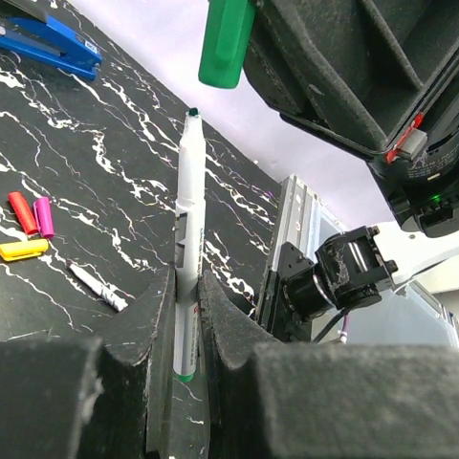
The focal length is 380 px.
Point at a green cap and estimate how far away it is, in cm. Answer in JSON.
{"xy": [230, 18], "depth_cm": 8.7}
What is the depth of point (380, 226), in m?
0.43
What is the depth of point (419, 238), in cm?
40.5
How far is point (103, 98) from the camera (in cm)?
51.3
